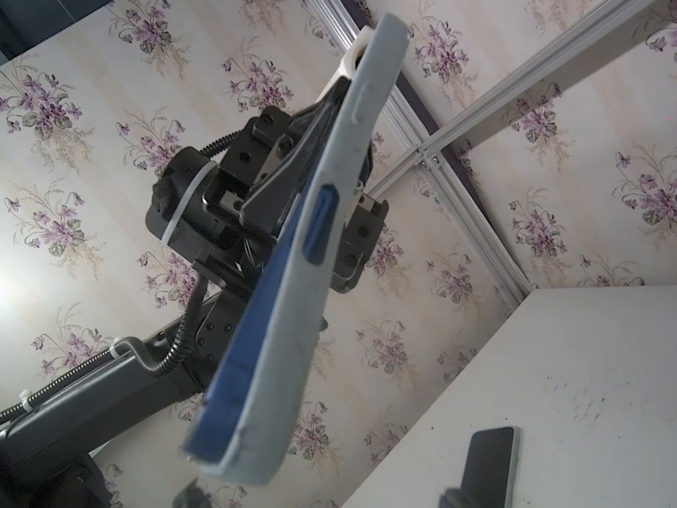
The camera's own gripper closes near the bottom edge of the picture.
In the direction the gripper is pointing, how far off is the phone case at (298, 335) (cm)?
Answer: about 0.7 cm
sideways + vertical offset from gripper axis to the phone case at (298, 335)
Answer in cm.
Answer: 0.3 cm to the left, 4.2 cm up
